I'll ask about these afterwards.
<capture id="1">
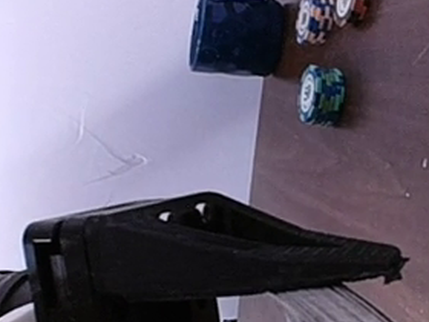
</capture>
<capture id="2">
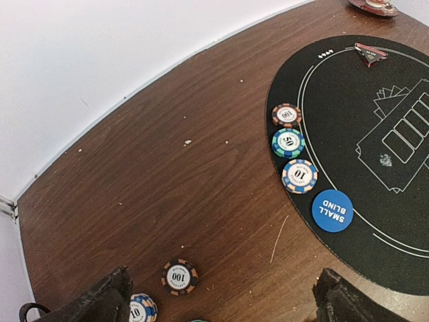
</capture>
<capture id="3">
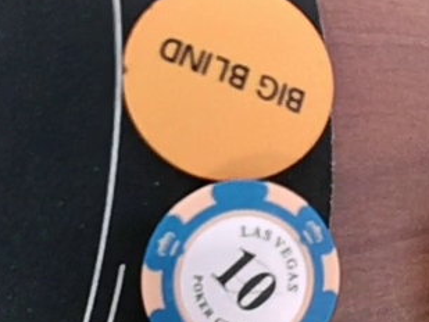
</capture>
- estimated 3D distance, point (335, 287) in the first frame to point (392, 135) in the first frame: 6.5in.
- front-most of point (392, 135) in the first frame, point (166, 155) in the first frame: Point (392, 135) in the first frame.
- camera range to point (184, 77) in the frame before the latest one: 15.2in.
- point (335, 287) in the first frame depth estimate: 4.9in.
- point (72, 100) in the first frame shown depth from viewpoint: 24.8in.
